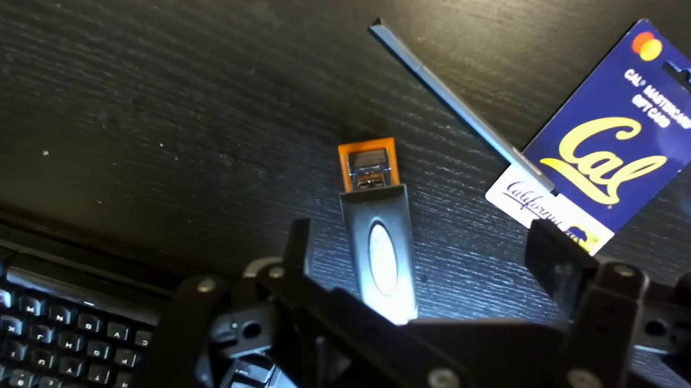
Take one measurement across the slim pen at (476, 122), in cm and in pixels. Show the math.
Physical span ≈ 15.1 cm
Opposite edges: (373, 23), (549, 192)
Span in pixels = √((549 − 373)² + (192 − 23)²) = 244 px
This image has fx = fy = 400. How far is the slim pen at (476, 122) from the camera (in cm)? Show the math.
Distance from the camera = focal length × physical span ÷ span in pixels = 400 × 15.1 ÷ 244 = 24.8 cm
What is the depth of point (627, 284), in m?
0.110
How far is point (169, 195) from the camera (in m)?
0.269
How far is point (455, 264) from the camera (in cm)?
28.6
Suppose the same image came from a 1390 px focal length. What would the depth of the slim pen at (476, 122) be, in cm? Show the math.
Distance from the camera = focal length × physical span ÷ span in pixels = 1390 × 15.1 ÷ 244 = 86.0 cm
